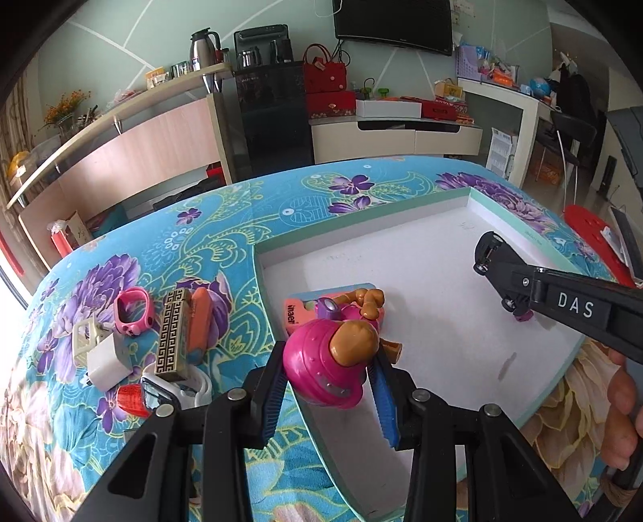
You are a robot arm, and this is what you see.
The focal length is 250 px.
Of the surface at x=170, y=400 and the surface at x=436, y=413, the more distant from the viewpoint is the surface at x=170, y=400.
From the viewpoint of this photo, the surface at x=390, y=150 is 129.3 centimetres away.
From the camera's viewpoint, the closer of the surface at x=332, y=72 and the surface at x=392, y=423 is the surface at x=392, y=423.
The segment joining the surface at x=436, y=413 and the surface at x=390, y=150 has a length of 152.9 centimetres.
